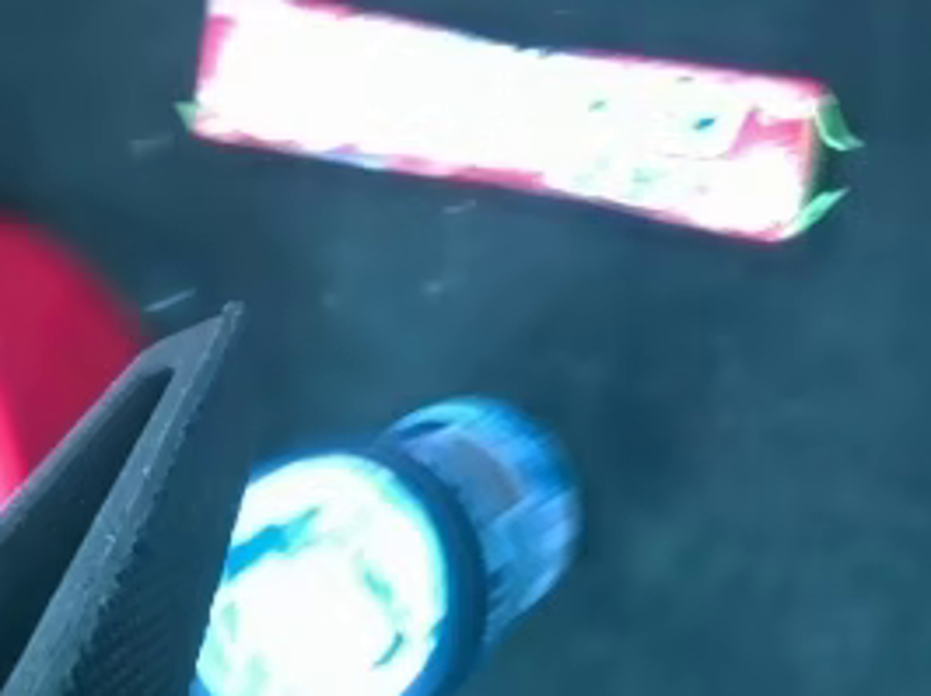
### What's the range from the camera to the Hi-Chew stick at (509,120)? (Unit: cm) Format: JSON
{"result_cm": 22.1}

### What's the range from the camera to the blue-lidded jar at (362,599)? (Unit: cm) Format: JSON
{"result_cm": 16.8}

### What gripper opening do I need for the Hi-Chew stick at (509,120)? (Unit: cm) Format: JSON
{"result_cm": 2.7}

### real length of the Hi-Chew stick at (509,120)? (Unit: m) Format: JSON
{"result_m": 0.129}

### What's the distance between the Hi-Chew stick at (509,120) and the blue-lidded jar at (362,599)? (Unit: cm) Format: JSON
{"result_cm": 10.1}

